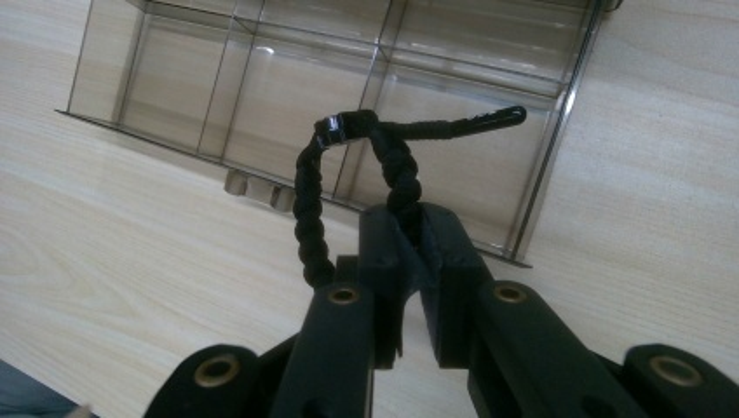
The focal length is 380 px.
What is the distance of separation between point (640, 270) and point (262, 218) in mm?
162

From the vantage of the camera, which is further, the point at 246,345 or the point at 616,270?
the point at 246,345

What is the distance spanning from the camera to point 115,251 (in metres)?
0.212

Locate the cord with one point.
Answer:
(300, 199)

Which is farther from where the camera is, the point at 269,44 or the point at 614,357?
the point at 269,44

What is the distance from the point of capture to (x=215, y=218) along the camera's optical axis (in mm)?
195

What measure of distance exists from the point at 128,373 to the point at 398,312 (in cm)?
20.3

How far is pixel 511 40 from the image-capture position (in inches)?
6.13

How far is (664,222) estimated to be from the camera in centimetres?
13.9

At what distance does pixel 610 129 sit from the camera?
0.144m

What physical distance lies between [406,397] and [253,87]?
164 mm

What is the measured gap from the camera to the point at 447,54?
0.535 ft

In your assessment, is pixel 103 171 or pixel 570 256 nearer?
pixel 570 256

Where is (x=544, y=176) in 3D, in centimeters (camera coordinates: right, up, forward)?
(7.1, 1.3, 15.1)

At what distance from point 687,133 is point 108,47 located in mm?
285

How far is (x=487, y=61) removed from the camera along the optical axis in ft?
0.520

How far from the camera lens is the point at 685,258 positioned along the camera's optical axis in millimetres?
137

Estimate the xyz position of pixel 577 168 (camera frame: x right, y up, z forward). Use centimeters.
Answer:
(8.2, 1.6, 14.7)
